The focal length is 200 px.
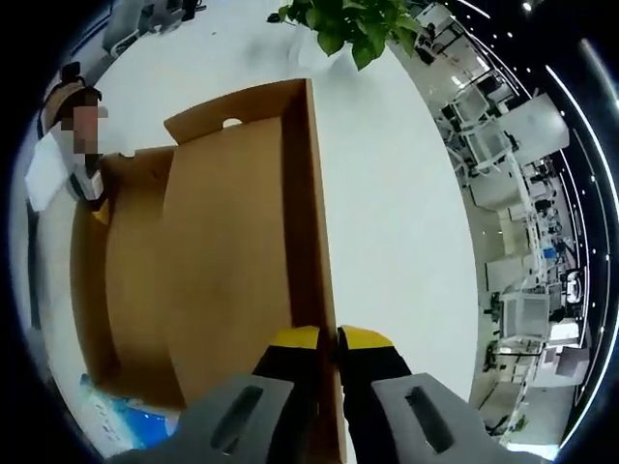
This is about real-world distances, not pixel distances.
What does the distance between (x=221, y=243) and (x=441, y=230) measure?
0.500 metres

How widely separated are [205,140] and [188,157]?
0.026 meters

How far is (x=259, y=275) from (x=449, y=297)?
48.2 cm

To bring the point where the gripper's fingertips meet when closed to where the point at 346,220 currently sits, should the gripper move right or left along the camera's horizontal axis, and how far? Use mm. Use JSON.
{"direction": "right", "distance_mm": 29}

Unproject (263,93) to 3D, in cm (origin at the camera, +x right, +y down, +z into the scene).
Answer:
(-5.8, -13.8, 15.7)

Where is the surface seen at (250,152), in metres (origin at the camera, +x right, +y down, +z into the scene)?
(-0.069, -0.079, 0.173)

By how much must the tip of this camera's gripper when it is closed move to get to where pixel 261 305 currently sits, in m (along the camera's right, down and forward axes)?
(-0.059, -0.001, 0.018)

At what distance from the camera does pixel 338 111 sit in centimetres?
40.9

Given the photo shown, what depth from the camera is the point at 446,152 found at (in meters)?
0.597

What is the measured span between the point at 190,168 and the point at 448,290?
0.567m

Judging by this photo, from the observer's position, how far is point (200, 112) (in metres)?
0.153

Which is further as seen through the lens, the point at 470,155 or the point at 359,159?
the point at 470,155

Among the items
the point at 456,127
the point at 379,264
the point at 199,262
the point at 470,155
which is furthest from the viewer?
the point at 456,127

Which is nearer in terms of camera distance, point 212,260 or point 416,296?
point 212,260

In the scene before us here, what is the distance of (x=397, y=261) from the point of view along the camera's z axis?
0.378 meters

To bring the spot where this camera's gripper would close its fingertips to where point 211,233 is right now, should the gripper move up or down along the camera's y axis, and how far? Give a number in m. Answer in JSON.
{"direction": "up", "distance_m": 0.057}

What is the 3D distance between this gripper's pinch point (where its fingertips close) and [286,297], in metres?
0.044

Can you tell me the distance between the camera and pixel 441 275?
1.422 ft

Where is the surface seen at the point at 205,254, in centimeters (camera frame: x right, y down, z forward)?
(-10.2, 1.7, 15.5)

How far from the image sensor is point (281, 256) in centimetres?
15.2

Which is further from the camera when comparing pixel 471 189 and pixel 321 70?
pixel 471 189

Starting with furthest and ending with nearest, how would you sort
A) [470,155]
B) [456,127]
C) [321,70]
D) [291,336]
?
1. [456,127]
2. [470,155]
3. [321,70]
4. [291,336]

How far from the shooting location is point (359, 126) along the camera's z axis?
424 mm

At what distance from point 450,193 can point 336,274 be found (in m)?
0.465

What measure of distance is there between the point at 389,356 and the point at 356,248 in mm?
273

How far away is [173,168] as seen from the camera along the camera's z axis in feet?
0.559

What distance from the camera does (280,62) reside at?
381mm
